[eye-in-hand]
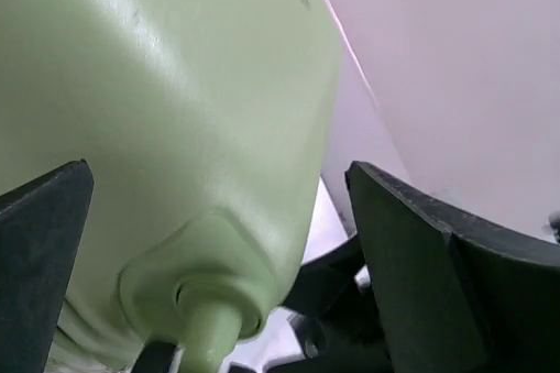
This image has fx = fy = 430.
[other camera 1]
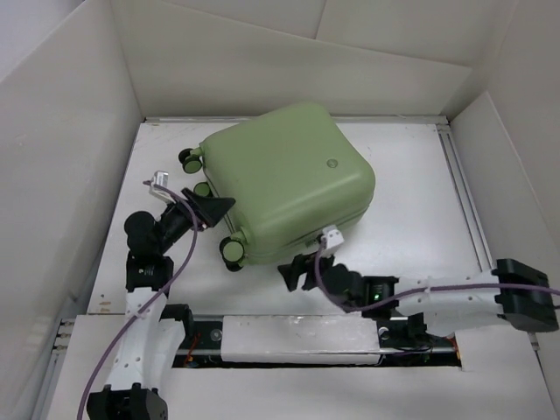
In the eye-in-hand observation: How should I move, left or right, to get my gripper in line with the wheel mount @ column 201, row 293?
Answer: left
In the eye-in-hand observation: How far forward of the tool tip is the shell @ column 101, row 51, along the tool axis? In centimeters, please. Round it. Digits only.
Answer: 5
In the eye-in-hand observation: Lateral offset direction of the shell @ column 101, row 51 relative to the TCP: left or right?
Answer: left
